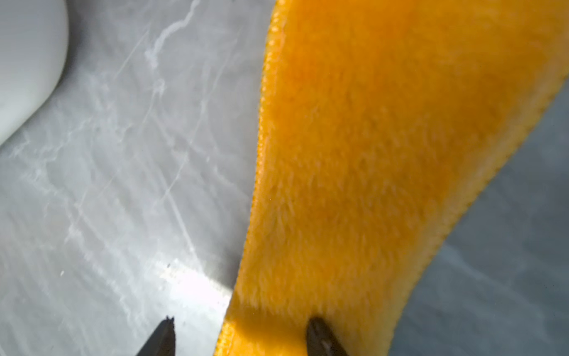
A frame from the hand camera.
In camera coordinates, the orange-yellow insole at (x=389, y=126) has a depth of 3.6 inches.
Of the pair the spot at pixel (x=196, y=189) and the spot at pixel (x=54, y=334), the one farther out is the spot at pixel (x=54, y=334).
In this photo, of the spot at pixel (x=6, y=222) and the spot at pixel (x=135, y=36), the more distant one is the spot at pixel (x=6, y=222).
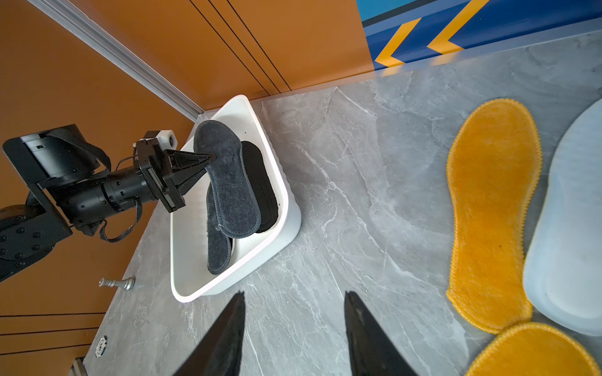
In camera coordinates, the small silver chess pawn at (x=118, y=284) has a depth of 20.5 inches.
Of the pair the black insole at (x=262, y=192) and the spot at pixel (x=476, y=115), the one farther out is the black insole at (x=262, y=192).
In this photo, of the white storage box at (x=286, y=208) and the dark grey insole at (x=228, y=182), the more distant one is the dark grey insole.
